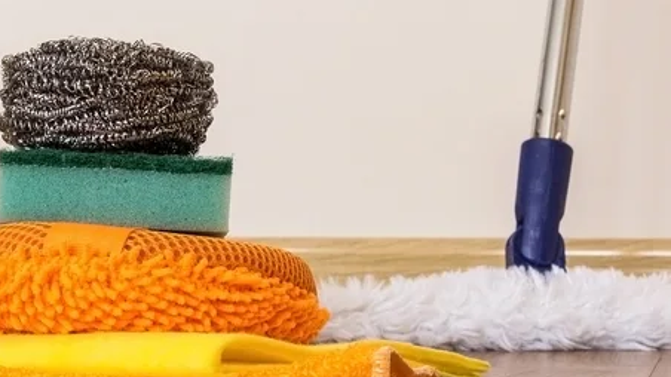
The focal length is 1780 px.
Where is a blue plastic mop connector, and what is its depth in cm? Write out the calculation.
Position in the image: (541, 205)
Opposite edges: (533, 267), (548, 138)
Size in the image = √((548 − 533)² + (267 − 138)²) = 130 px
Physical size ≈ 8.2 cm
Distance from the camera = focal length × physical size / size in the image = 1780 × 8.2 / 130 = 112.3 cm
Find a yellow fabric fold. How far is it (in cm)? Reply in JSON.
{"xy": [101, 353], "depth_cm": 65.6}
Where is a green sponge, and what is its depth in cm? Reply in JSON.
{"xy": [113, 190], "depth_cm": 72.4}
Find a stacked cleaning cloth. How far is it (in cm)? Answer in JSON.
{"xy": [119, 288], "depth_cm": 67.2}
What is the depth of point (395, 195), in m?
1.39
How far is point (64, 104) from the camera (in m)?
0.73
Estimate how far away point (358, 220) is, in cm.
139.7
